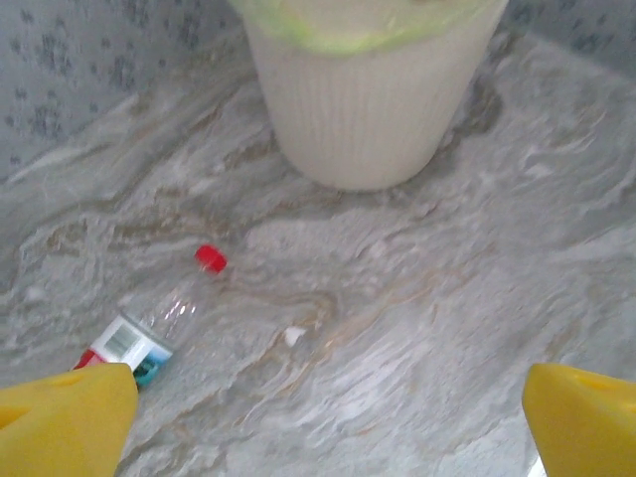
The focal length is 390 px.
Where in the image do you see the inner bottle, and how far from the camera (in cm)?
[164,318], 40.9 cm

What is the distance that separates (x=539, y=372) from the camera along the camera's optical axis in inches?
3.42

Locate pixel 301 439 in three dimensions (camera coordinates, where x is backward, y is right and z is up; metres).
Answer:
(-0.357, -0.020, -0.185)

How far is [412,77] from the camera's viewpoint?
1.011 feet

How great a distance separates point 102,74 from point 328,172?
0.332 meters

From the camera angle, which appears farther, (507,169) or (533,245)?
(507,169)

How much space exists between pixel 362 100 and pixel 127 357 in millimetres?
297

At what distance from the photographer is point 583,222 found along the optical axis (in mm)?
453

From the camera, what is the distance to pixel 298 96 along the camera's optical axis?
35.0 cm

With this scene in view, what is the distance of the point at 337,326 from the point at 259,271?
0.342 ft

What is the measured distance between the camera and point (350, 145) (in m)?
0.389

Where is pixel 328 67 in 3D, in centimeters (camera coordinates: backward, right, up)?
(-29.9, 0.4, 13.2)

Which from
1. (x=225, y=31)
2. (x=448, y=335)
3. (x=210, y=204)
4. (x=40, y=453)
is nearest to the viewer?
(x=40, y=453)

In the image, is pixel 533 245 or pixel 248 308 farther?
pixel 533 245

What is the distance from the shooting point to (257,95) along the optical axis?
1.803 feet

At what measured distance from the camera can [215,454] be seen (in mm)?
352

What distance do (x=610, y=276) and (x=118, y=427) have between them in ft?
1.620

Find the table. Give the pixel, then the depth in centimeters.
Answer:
(417,299), 41.5 centimeters

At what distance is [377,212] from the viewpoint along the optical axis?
463 millimetres
